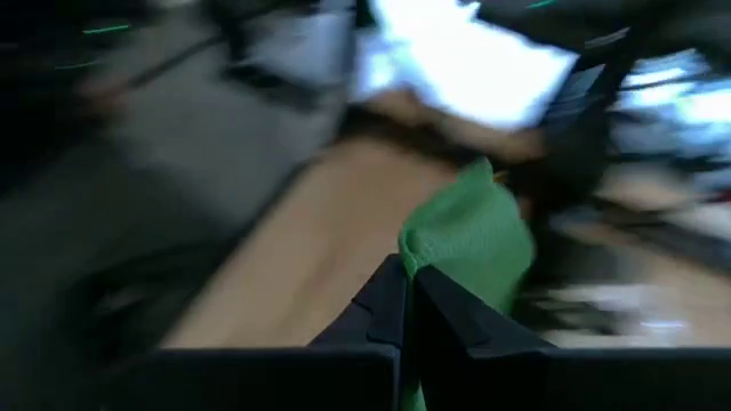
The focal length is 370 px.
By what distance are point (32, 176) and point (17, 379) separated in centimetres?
32.3

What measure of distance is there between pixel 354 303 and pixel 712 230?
824 mm

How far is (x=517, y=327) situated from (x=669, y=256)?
710 millimetres

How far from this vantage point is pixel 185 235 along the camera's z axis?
54.5cm

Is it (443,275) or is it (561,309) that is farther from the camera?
(561,309)

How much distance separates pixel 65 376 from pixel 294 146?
1.406 feet

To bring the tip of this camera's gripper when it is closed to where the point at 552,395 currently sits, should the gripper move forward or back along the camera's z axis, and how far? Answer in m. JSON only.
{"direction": "back", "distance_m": 0.073}

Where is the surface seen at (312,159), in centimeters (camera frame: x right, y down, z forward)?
(-10.2, -8.0, 62.4)

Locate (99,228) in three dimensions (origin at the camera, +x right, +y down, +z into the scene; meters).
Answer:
(-0.397, 0.033, 0.533)

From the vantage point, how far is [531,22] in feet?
2.47

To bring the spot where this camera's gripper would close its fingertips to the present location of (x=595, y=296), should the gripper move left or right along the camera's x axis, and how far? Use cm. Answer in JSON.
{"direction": "right", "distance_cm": 18.9}

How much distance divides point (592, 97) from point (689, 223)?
1.508ft

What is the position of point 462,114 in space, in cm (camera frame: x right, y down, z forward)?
(18.4, -19.0, 76.4)

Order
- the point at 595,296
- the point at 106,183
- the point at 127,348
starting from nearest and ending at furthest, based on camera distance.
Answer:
the point at 595,296 < the point at 127,348 < the point at 106,183

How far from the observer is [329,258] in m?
0.50

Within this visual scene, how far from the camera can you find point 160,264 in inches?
20.01

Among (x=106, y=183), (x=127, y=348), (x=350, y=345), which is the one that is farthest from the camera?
(x=106, y=183)

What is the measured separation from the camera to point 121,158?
0.62 meters

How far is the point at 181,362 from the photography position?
35mm

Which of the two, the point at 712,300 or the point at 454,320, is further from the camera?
the point at 712,300

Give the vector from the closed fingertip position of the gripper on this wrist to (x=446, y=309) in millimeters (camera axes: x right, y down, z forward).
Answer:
(4, 1, -38)

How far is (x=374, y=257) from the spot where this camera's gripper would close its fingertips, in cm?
41.1

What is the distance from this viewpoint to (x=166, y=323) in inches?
15.87

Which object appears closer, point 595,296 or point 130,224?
point 595,296

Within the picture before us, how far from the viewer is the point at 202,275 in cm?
45.8

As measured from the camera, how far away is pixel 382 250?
52.6 centimetres

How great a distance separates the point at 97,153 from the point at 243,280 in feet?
1.27
